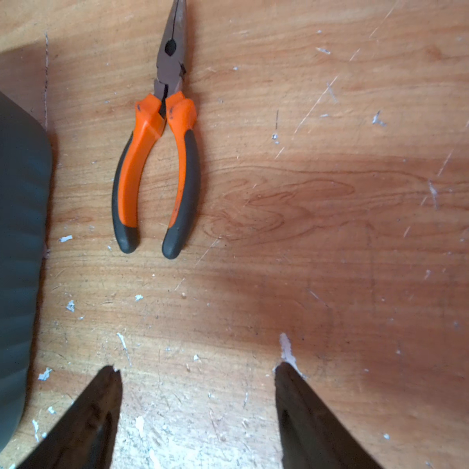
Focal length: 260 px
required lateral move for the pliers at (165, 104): left
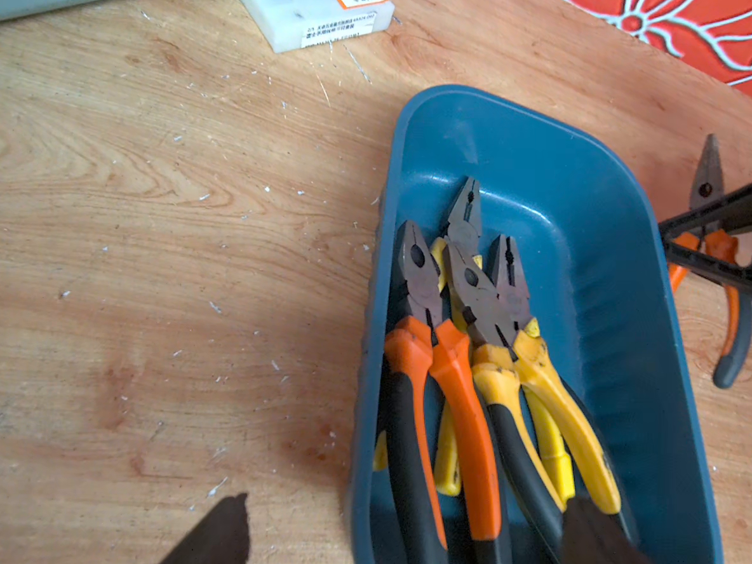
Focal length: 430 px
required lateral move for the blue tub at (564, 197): right
